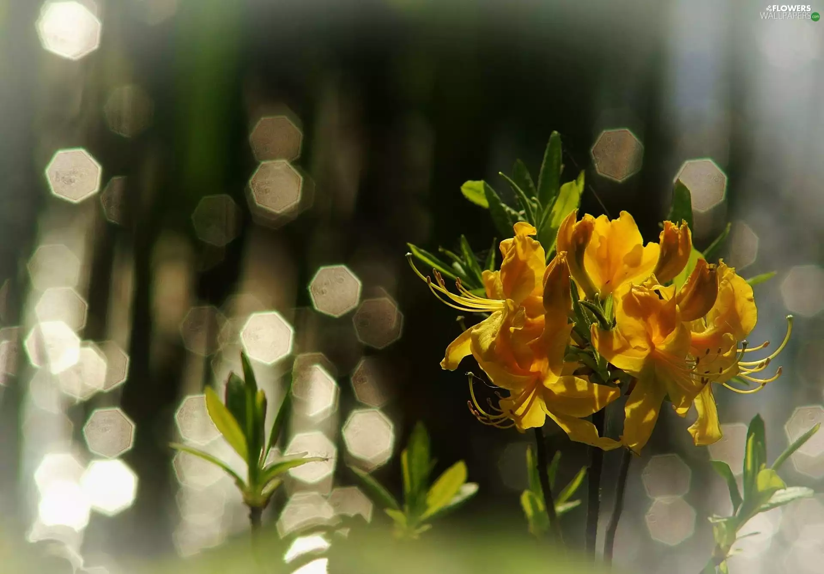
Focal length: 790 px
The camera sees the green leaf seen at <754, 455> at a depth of 10.4 inches.
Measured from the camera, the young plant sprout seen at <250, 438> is 9.8 inches away.
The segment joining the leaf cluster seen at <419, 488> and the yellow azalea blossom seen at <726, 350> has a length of 4.6 inches.
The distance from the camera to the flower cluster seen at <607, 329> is 8.5 inches.
